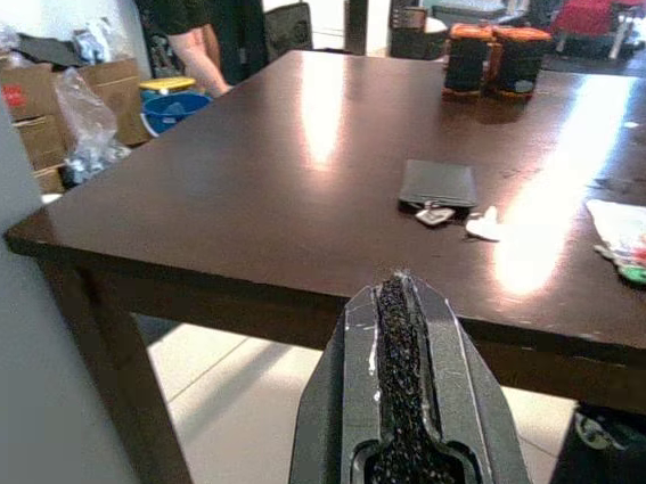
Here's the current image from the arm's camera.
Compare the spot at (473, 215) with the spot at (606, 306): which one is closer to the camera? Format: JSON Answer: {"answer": "spot at (606, 306)"}
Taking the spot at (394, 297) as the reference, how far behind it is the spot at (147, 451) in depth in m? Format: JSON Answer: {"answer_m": 0.483}
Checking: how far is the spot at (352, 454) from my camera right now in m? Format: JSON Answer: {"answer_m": 0.063}
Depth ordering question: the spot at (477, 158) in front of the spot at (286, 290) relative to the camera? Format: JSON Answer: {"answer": false}
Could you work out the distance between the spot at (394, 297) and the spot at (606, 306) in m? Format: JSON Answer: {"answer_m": 0.267}
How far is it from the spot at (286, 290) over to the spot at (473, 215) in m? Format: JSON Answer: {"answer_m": 0.179}
